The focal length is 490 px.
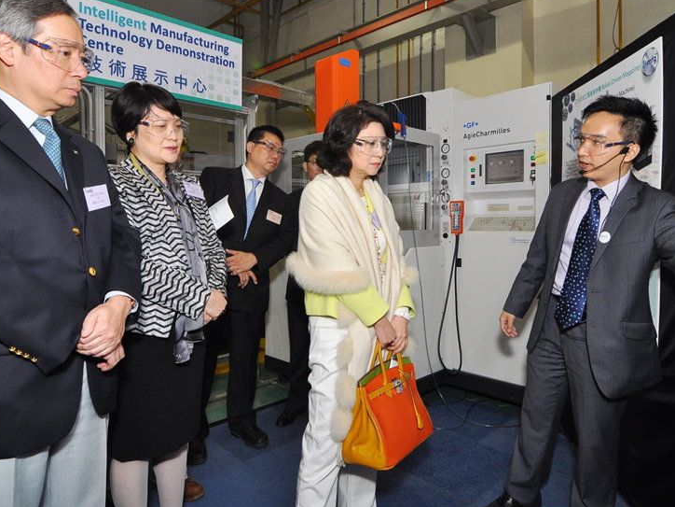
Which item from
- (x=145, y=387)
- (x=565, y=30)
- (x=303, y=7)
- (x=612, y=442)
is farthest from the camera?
(x=303, y=7)

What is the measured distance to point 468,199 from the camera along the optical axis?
3397 mm

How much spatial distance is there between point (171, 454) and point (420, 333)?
204cm

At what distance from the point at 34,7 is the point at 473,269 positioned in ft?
9.25

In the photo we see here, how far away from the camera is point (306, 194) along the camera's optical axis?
1647 mm

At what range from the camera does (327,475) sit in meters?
1.61

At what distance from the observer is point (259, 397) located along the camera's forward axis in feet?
11.4

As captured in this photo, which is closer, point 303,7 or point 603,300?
point 603,300

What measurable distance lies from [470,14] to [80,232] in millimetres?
3978

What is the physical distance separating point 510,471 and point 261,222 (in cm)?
176

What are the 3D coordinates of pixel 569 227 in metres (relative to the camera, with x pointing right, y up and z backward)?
(0.92, 0.10, -1.92)

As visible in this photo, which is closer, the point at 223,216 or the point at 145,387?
the point at 145,387

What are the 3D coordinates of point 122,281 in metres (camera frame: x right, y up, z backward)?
(-0.55, -0.07, -1.31)

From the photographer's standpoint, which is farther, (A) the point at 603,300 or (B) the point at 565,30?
(B) the point at 565,30

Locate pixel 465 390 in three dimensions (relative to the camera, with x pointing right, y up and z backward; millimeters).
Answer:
(916, -970, -3511)

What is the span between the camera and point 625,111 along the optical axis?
1765 millimetres

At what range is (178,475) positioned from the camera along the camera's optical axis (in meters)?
1.66

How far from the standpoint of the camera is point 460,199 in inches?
135

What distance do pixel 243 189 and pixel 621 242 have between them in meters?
1.91

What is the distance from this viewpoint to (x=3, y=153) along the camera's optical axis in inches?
42.7

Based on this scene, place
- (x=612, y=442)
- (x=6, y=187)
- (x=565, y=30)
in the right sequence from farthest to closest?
(x=565, y=30)
(x=612, y=442)
(x=6, y=187)

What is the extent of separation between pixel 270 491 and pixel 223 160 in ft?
9.03

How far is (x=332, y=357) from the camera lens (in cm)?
161
